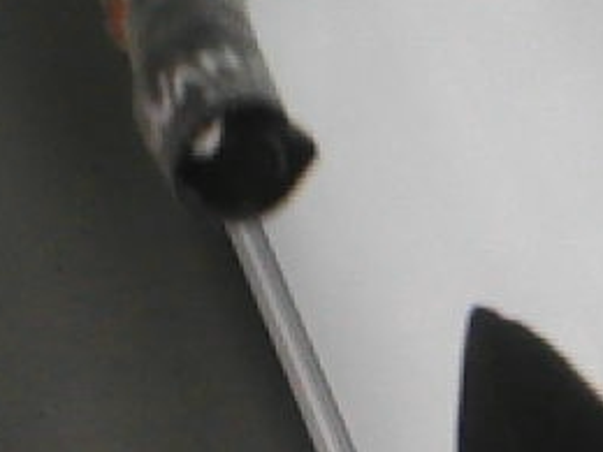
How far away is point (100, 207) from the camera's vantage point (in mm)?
1139

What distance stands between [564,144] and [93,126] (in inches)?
32.83

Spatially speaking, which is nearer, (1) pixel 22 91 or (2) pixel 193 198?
(2) pixel 193 198

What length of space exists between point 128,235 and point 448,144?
751 millimetres

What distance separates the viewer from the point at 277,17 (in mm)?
458

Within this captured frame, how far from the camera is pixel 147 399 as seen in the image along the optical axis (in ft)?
3.56

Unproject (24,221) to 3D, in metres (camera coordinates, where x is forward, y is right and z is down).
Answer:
(1.120, -0.275, -0.003)

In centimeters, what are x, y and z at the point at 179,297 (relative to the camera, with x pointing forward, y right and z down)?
(112.2, -11.9, 7.1)

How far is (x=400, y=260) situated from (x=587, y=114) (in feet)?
0.28

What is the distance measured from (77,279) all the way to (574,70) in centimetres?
78.9

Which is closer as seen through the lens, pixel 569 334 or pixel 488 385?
pixel 488 385

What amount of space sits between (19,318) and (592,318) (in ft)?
2.59

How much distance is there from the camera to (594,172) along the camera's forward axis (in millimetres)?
388

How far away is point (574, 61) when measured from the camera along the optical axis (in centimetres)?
39.1

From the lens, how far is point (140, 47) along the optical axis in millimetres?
167

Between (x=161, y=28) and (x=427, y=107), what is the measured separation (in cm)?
26.7

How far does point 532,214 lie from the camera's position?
40.1cm

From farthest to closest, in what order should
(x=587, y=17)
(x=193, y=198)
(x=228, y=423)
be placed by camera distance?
(x=228, y=423), (x=587, y=17), (x=193, y=198)

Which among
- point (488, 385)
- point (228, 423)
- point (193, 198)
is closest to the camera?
point (488, 385)

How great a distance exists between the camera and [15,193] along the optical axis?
112.9 centimetres

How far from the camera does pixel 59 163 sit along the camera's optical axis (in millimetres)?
1148

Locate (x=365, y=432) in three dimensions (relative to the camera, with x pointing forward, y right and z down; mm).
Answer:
(441, 23, 76)

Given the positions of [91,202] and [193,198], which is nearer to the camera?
[193,198]
